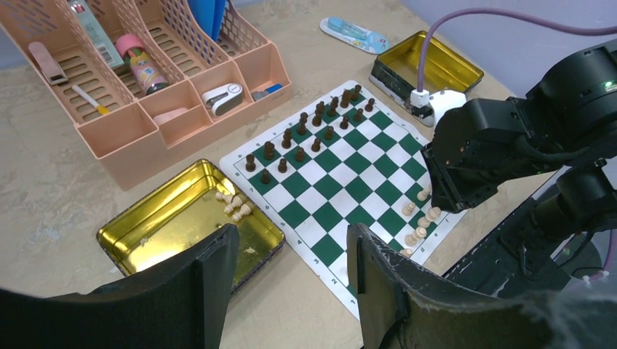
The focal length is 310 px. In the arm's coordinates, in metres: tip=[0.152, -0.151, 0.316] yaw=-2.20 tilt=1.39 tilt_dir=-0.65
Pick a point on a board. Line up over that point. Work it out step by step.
Board: at (354, 182)
Where the gripper would land: (277, 320)
Gap right in the picture ≈ 0.114 m
Gap up in the picture ≈ 0.213 m
Picture right, in the arm's axes = (cos(yaw), sin(yaw)) = (cos(-2.20), sin(-2.20)) = (-0.589, -0.808)
Picture up, in the arm's axes = (-sin(yaw), cos(yaw)) = (0.808, -0.589)
Move = gap right · picture right + gap up · picture up = 0.114 · (-0.589, -0.808) + 0.213 · (0.808, -0.589) = (0.105, -0.218) m
New position = tip + move = (0.152, -0.151) + (0.105, -0.218) = (0.257, -0.369) m
Length of the move = √(0.105² + (-0.218)²) = 0.242 m
Lined up to begin with (within 0.02 m)? 0.242 ≥ 0.02, so no
